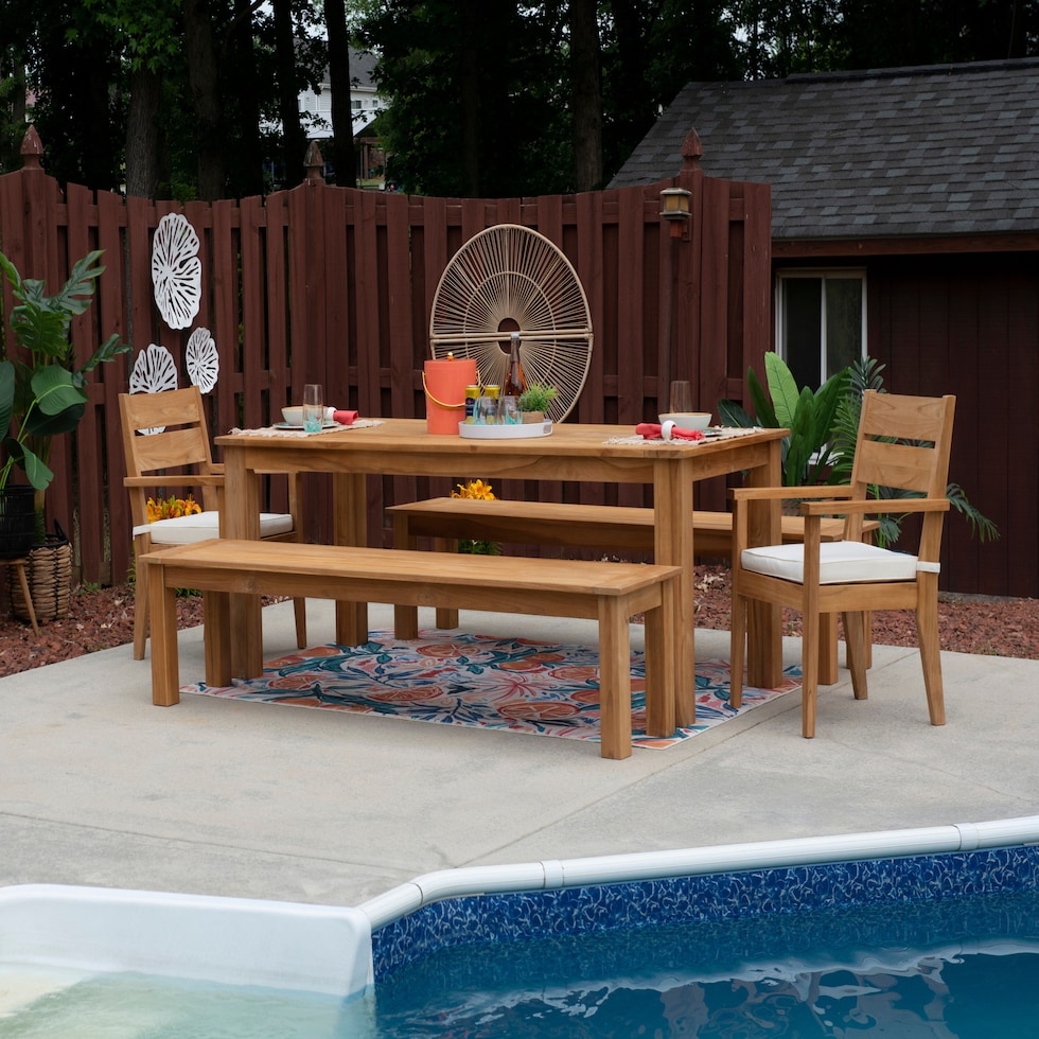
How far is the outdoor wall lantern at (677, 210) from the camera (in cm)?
789.1
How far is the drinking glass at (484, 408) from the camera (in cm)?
542.6
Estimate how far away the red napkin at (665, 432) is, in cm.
526.6
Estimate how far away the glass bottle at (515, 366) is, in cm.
554.3
